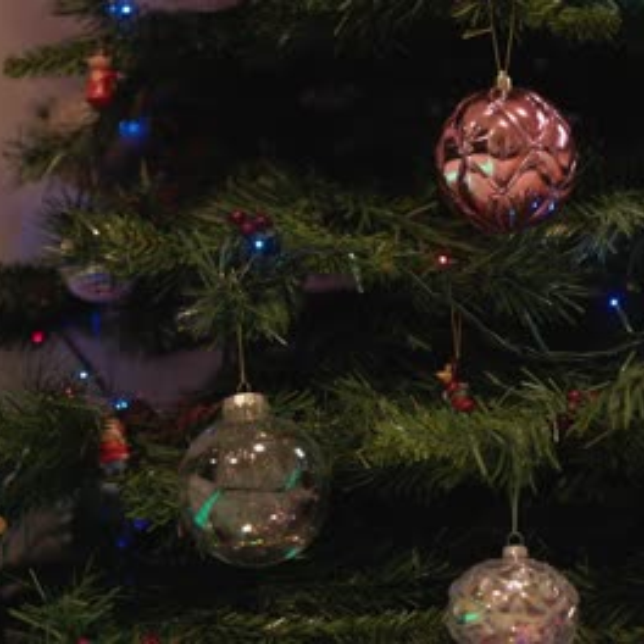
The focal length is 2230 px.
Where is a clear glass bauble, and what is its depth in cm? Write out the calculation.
Position in the image: (252, 486)
Edge pixels: (245, 393), (259, 567)
Span in pixels = sqrt((259 - 245)**2 + (567 - 393)**2) = 175 px
Physical span ~ 9.0 cm
Distance = focal length * physical span / span in pixels = 2230 * 9.0 / 175 = 114.7 cm
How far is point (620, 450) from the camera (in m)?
1.191
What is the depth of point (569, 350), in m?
1.330
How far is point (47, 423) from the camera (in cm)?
121.7
